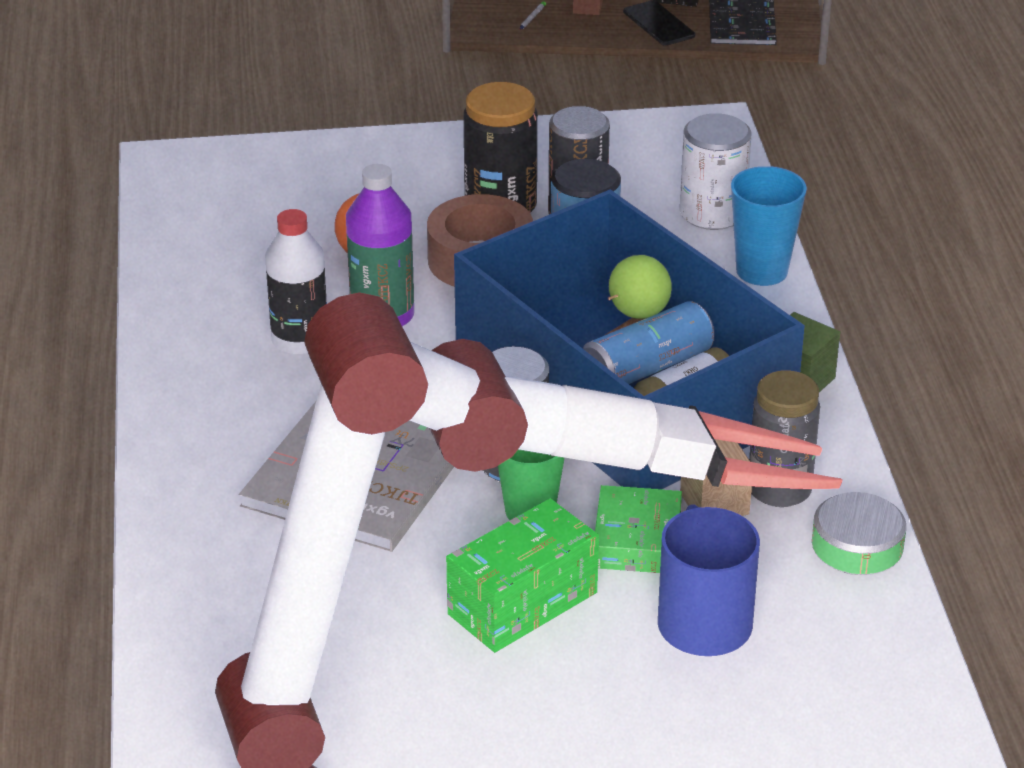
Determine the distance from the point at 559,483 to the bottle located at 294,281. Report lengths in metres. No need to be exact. 0.4
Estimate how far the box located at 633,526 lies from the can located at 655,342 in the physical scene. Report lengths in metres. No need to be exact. 0.2
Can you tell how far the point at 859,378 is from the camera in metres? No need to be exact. 3.6
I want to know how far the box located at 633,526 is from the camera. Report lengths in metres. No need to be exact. 2.2
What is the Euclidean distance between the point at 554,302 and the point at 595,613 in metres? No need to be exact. 0.5
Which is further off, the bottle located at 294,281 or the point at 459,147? point at 459,147
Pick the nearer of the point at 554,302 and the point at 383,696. point at 383,696
